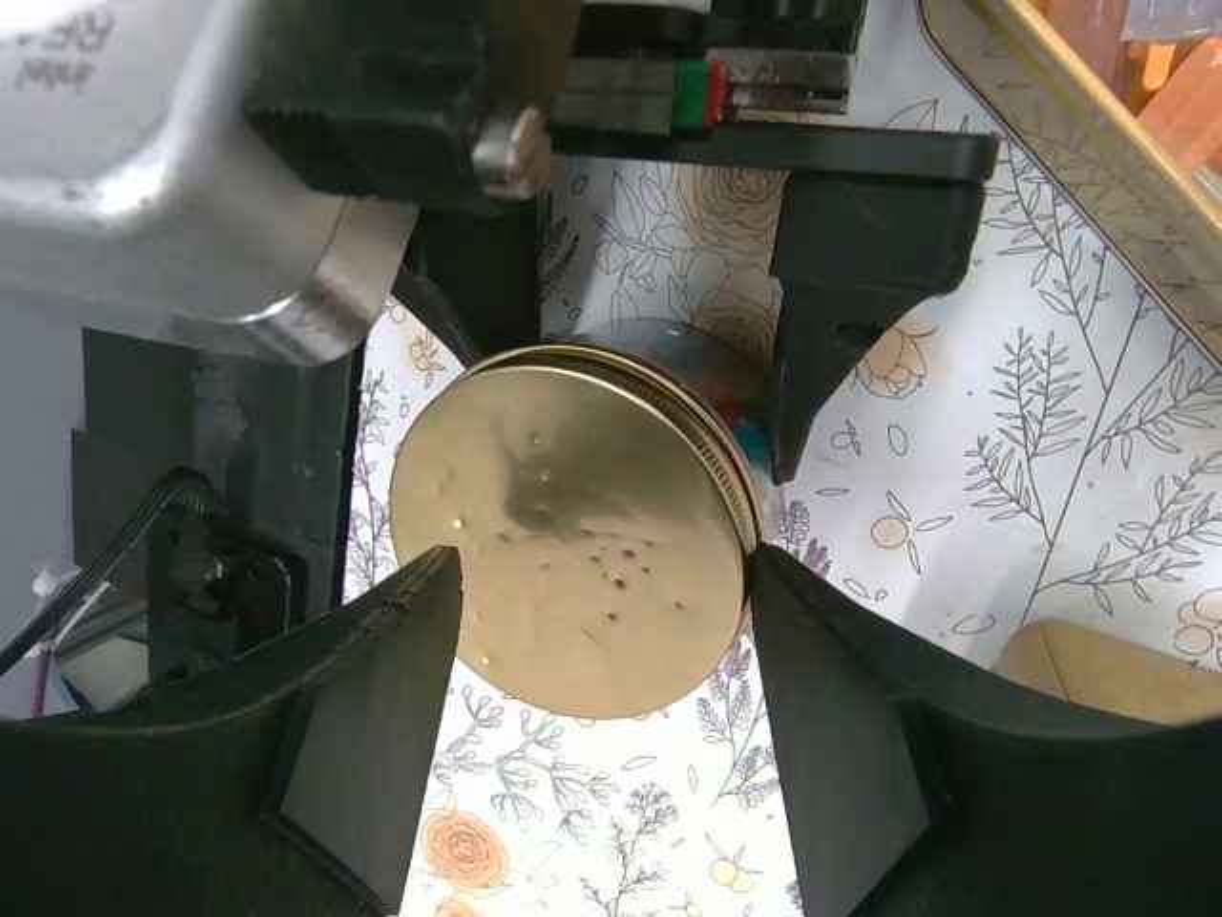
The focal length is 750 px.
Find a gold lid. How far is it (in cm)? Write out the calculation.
Position in the image: (592, 497)
Edge pixels: (426, 411), (729, 647)
Span in the image = √((729 - 426)² + (647 - 411)²) = 384 px
Actual span ≈ 7.9 cm
Distance = focal length · actual span / span in the image = 750 · 7.9 / 384 = 15.4 cm
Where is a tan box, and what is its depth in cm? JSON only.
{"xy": [1159, 214], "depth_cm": 13.1}
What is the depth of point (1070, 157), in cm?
16.3
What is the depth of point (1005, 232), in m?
0.173
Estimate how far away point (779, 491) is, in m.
0.209
